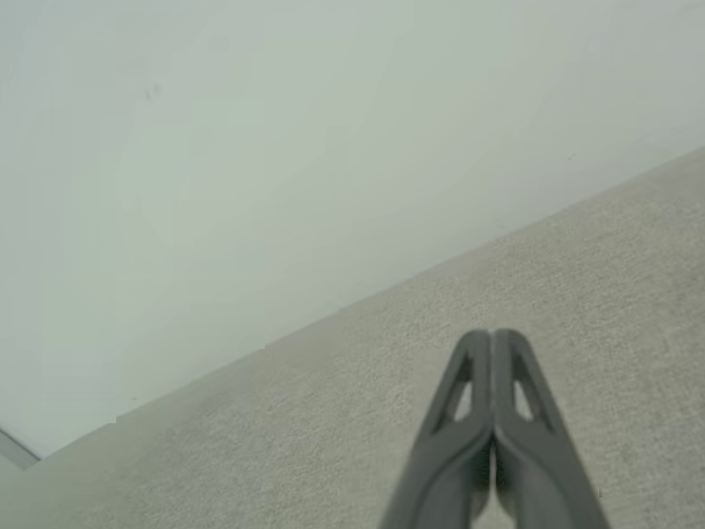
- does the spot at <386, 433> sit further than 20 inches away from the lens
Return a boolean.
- False
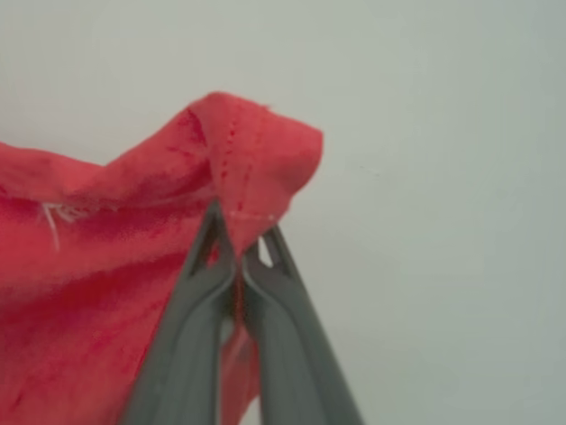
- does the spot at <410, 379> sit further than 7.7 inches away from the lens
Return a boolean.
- True
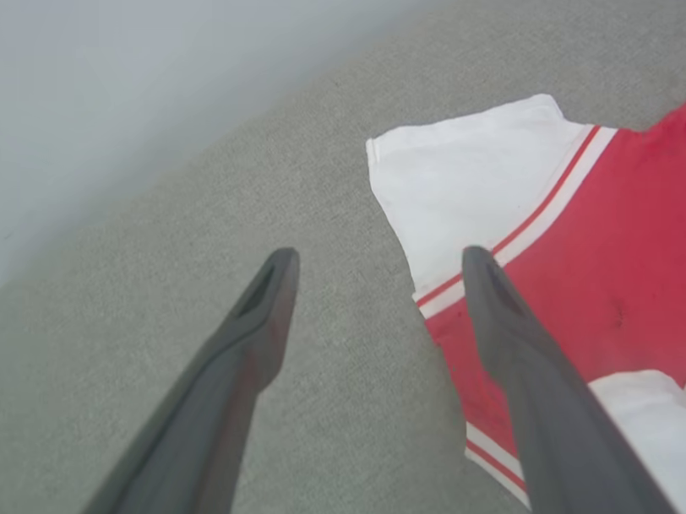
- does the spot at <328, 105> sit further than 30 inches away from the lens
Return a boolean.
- False
